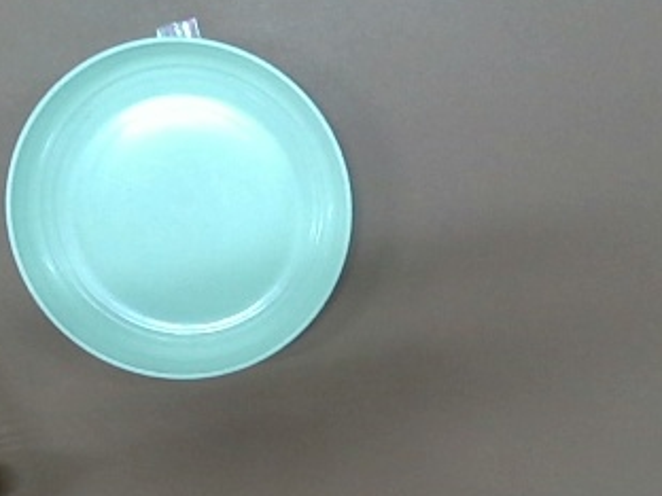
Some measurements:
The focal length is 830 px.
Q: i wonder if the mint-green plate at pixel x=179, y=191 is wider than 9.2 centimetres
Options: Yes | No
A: Yes
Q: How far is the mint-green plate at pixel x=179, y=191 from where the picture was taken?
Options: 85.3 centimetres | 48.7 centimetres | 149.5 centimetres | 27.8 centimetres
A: 48.7 centimetres
